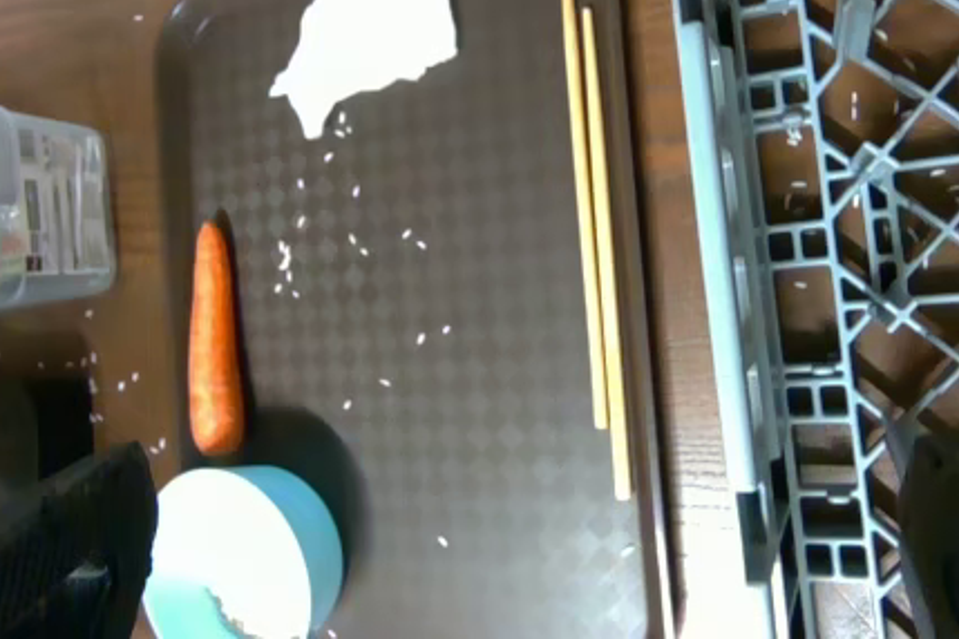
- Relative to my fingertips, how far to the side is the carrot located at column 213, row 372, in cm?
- Looks like 18.7 centimeters to the left.
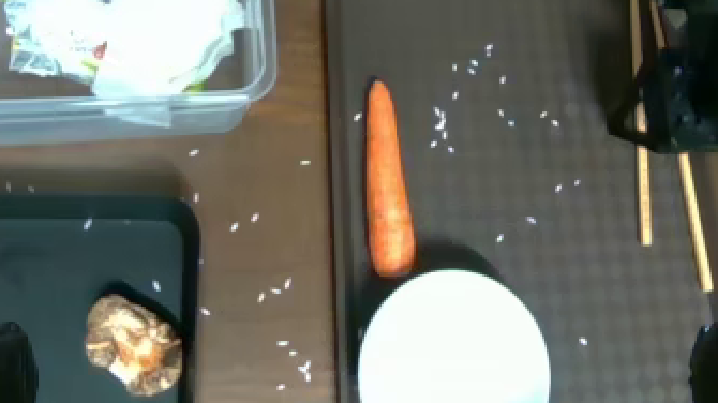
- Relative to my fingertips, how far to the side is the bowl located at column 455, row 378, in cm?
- Looks like 5.6 centimeters to the right.
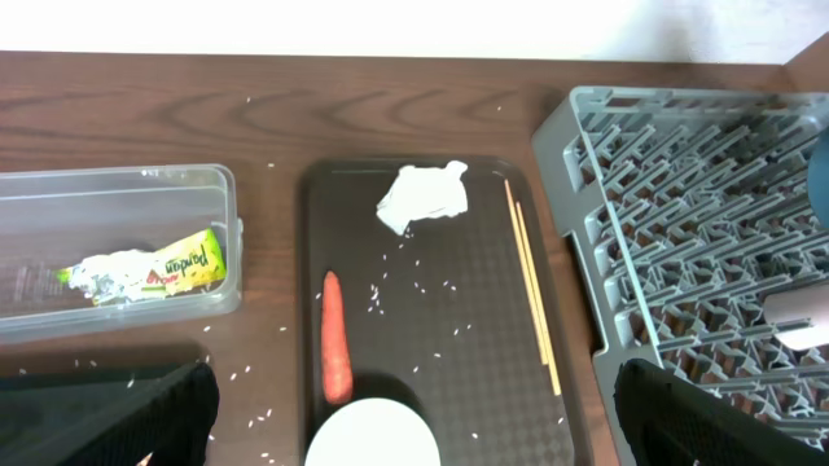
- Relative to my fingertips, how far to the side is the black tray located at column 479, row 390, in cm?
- Looks like 6.8 centimeters to the right.
